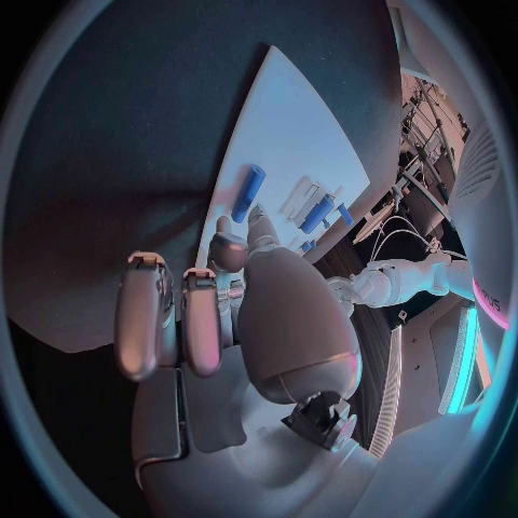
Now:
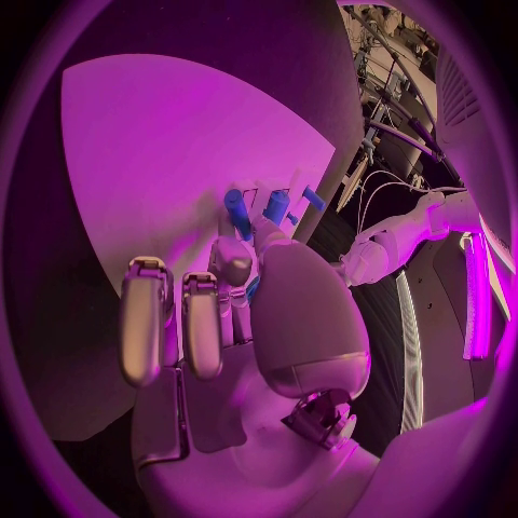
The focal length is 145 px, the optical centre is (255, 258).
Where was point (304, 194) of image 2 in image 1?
[339, 208]
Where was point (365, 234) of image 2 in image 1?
[376, 264]
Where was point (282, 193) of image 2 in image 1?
[330, 198]
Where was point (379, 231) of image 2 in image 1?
[388, 266]
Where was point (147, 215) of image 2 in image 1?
[259, 162]
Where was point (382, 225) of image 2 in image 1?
[392, 262]
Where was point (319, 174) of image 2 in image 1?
[353, 198]
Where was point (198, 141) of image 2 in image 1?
[303, 137]
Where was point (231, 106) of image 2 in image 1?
[325, 127]
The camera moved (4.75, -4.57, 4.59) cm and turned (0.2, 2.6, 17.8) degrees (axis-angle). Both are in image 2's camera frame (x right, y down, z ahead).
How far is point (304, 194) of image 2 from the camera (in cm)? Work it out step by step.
In image 1: (339, 208)
Lens distortion: too large to triangulate
Estimated depth ≈ 24.2 cm
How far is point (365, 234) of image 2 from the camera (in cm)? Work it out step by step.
In image 1: (376, 264)
Lens distortion: too large to triangulate
Estimated depth ≈ 32.9 cm
